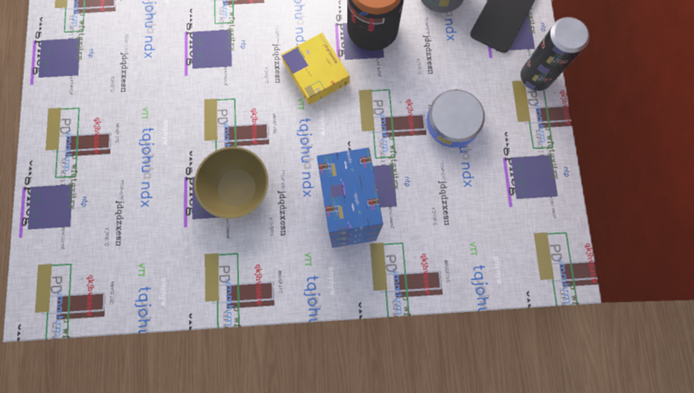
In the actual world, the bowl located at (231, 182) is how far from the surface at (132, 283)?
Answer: 20.6 cm
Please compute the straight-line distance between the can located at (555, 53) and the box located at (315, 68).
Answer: 34.8 cm
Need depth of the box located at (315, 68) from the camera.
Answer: 80.1 cm
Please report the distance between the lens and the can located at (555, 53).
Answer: 71.2 cm
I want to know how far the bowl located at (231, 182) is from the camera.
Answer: 78.7 cm
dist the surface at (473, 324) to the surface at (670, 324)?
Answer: 59.4 cm
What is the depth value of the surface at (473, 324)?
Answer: 155.2 cm
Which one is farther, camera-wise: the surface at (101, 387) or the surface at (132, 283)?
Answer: The surface at (101, 387)
